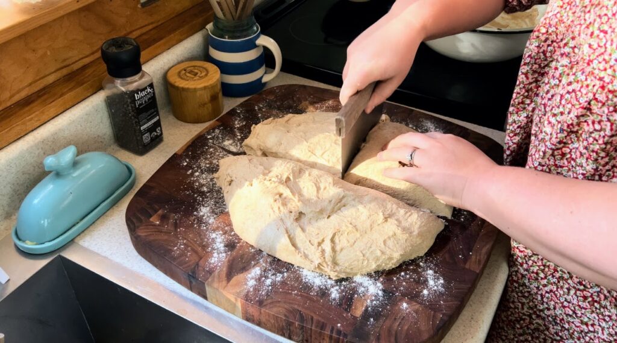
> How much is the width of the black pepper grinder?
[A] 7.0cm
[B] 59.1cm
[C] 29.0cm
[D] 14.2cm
[A]
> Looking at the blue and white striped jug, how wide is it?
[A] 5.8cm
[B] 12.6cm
[B]
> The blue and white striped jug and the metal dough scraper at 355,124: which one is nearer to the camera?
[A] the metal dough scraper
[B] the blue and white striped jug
[A]
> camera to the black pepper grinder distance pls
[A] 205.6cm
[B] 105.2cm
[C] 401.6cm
[B]
